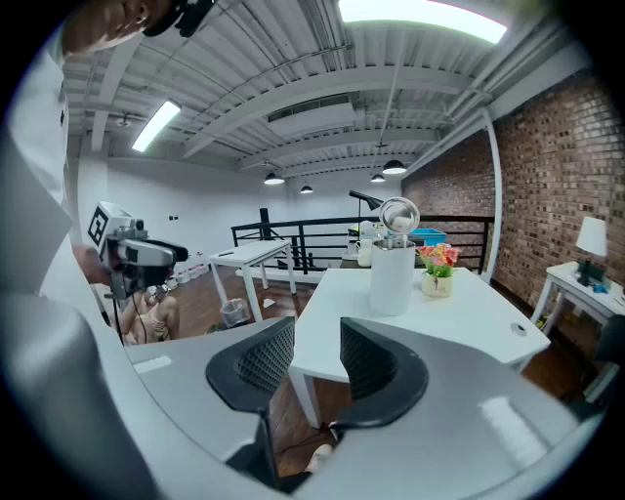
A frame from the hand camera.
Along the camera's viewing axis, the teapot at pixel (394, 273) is 1.3 feet out.
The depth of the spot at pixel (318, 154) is 15.2 feet.
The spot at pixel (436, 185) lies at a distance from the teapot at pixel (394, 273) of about 14.4 feet.
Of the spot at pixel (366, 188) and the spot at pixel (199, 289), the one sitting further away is the spot at pixel (366, 188).
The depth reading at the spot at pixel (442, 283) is 1.4 feet.
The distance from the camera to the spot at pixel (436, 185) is 10.0 feet.
